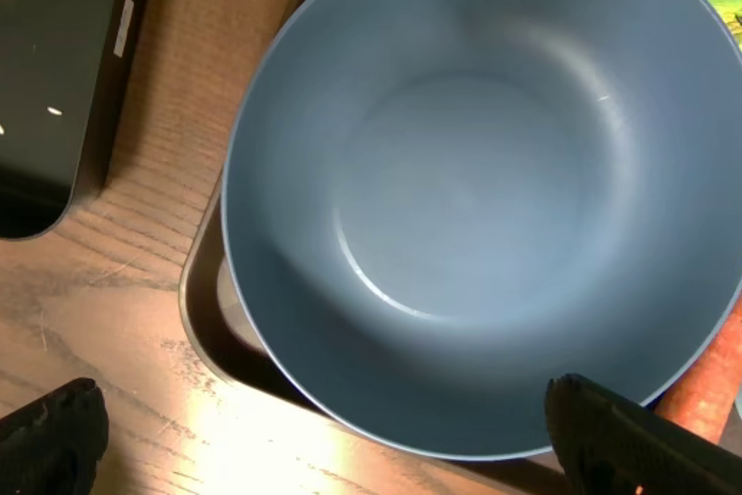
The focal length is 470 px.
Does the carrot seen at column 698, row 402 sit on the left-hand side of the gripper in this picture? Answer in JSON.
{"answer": false}

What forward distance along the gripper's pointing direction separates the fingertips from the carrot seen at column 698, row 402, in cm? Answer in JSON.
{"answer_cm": 8.9}

